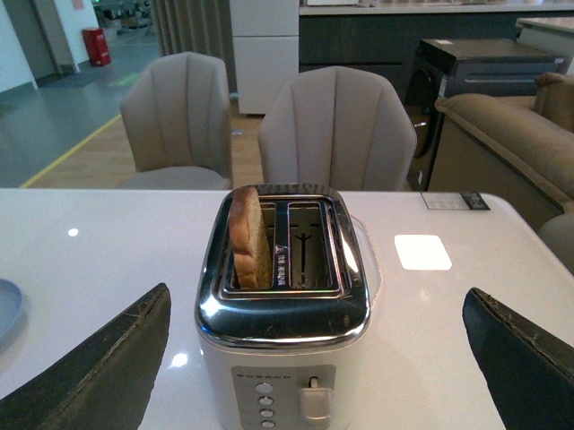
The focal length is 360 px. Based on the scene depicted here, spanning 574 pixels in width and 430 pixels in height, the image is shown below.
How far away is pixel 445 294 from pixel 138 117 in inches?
51.78

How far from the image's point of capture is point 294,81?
1.141 meters

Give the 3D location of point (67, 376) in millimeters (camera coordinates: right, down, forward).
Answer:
(-40, 29, 65)

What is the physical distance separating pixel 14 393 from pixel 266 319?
229 mm

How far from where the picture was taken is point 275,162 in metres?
1.150

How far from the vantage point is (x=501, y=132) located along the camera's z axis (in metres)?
1.335

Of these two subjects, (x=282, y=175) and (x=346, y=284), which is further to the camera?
(x=282, y=175)

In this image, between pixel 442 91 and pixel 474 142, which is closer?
pixel 474 142

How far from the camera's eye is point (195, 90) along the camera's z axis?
1399 mm

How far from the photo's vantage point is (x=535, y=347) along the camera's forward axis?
0.075m

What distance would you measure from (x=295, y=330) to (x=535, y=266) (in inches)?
21.73

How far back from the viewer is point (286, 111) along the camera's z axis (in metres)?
1.140

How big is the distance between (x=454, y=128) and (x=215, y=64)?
113.7 cm

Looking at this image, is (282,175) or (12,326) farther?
(282,175)

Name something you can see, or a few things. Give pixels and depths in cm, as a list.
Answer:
- toaster (282, 305): 29.5 cm

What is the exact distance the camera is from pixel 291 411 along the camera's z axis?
0.316m

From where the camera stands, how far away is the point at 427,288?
57.8 cm

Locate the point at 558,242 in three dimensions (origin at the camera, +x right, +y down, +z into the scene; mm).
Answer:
(516, 44, 672)
